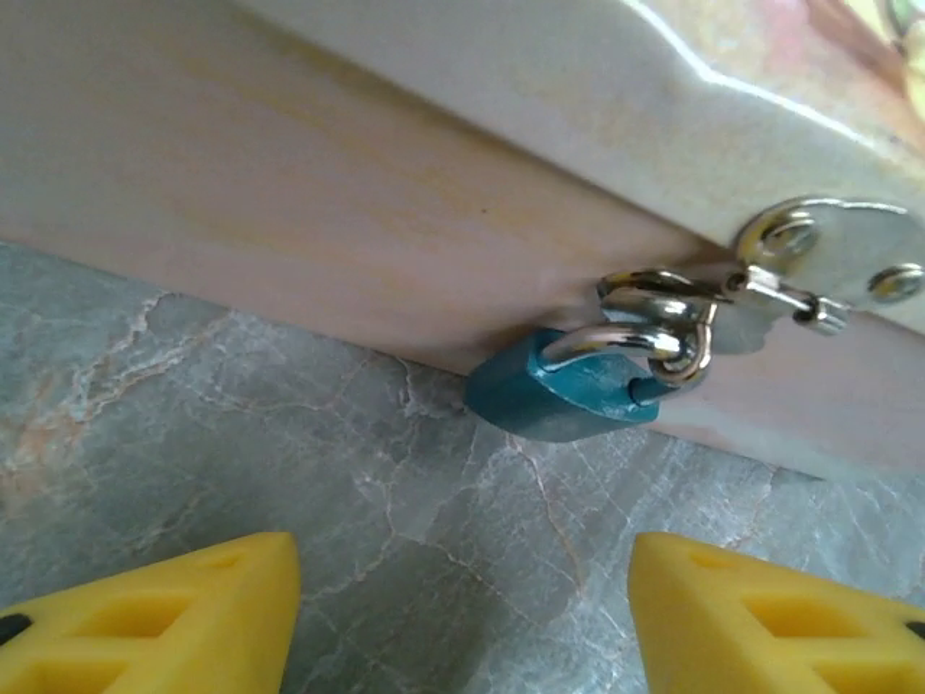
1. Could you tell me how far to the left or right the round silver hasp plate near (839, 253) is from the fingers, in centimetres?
Around 3.8 centimetres to the right.
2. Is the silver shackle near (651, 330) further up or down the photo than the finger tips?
In the photo, the silver shackle near (651, 330) appears further up.
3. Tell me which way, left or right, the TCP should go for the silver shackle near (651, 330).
Hmm, right.
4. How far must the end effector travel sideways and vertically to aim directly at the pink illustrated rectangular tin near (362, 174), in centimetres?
The offset is 1.2 centimetres to the left and 6.2 centimetres up.
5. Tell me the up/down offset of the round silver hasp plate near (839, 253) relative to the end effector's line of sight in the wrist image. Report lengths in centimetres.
Just 5.6 centimetres up.
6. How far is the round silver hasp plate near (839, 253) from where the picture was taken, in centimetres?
That's 5.7 centimetres.
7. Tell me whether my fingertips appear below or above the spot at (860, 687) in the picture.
In the picture, the fingertips are above the spot at (860, 687).
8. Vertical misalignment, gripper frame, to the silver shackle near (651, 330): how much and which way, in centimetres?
Around 4.2 centimetres up, I think.
